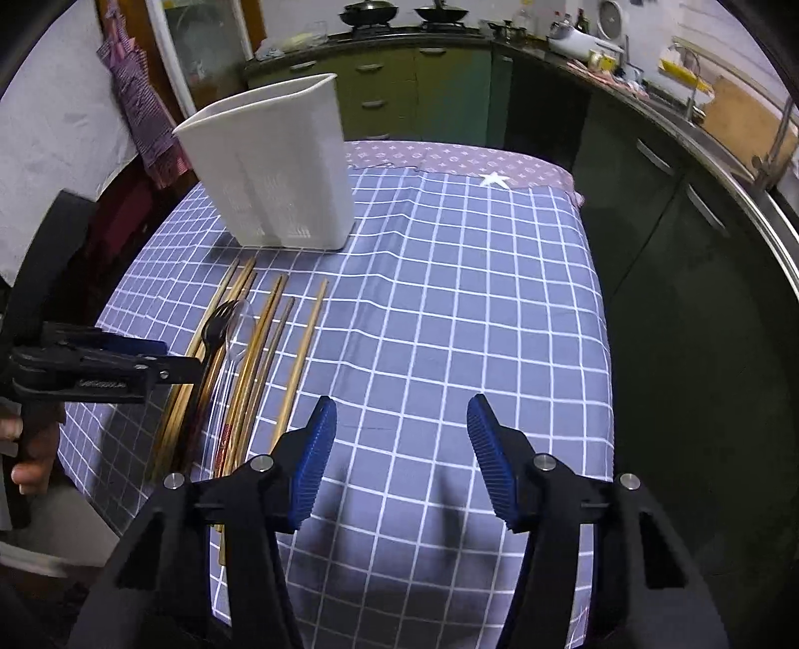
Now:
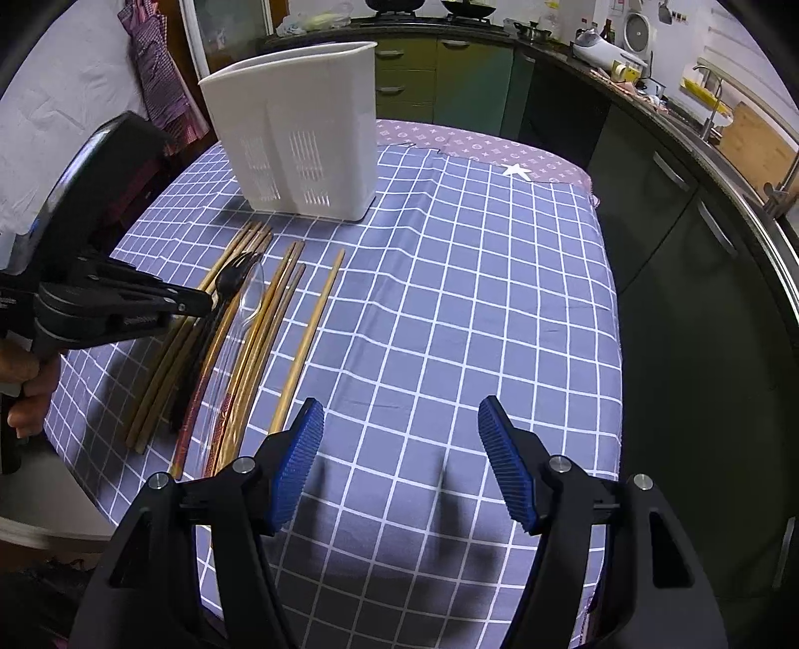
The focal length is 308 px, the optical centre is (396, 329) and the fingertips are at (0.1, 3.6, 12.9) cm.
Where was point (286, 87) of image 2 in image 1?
[254, 130]
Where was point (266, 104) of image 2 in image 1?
[238, 148]
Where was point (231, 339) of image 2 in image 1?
[226, 373]
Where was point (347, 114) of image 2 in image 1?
[313, 150]
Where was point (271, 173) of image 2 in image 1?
[253, 211]
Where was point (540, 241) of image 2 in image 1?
[519, 251]
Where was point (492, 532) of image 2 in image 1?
[484, 540]
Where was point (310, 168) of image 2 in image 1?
[287, 205]
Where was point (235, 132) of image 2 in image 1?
[214, 174]
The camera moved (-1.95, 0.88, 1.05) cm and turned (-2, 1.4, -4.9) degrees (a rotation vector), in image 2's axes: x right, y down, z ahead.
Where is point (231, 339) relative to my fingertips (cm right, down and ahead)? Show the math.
Same point in image 1: (226, 373)
Lens distortion: too large to triangulate
Estimated depth ≈ 21.6 cm
Right of the camera ≈ -12.9 cm
Down from the camera ≈ 0.8 cm
From the fingertips = (right, down, depth) - fingertips = (-12.9, 0.8, 21.6) - (0.1, 3.6, 12.9) = (-13.0, -2.8, 8.7) cm
Between the fingers? no
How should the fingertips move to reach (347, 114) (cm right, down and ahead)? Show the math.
Same point in image 1: (313, 150)
Lens distortion: too large to triangulate
Estimated depth ≈ 17.7 cm
Right of the camera ≈ -3.5 cm
Down from the camera ≈ -15.3 cm
From the fingertips = (right, down, depth) - fingertips = (-3.5, -15.3, 17.7) - (0.1, 3.6, 12.9) = (-3.6, -18.9, 4.8) cm
Between the fingers? no
